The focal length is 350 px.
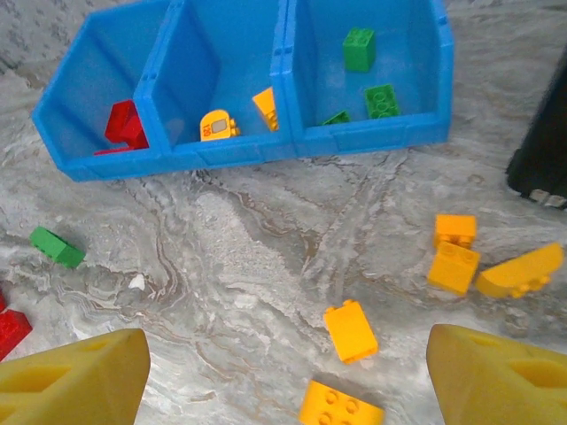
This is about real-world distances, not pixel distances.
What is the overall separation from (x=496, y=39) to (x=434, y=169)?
21.3 cm

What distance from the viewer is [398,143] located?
0.353 m

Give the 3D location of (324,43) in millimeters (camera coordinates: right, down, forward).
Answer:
(57, -241, 490)

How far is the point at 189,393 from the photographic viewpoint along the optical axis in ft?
1.030

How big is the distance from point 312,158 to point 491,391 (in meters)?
0.356

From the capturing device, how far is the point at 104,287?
1.295 feet

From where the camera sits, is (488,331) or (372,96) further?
(372,96)

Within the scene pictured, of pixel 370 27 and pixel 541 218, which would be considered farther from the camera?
pixel 370 27

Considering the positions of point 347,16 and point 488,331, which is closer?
point 488,331

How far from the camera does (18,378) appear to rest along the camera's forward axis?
0.226 feet

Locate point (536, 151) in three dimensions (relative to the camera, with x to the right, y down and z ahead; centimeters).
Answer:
(19.4, -4.7, 26.3)

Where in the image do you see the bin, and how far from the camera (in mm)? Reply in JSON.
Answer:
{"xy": [354, 136], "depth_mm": 348}

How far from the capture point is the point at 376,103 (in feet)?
1.293

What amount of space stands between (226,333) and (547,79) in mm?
439

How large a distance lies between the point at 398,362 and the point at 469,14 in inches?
18.05

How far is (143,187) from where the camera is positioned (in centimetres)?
45.7

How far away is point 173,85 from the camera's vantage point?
402mm

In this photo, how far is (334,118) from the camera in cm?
39.2
